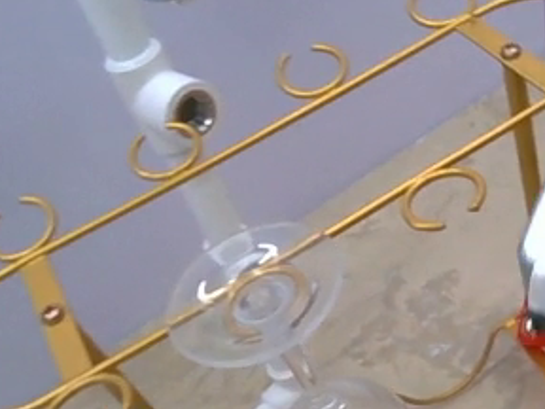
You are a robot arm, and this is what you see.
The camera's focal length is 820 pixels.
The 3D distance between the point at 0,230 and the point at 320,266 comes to 48.0 centimetres.
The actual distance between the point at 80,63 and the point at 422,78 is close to 34.5 centimetres.
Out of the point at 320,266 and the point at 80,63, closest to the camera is the point at 320,266.
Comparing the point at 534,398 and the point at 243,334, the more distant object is the point at 534,398.
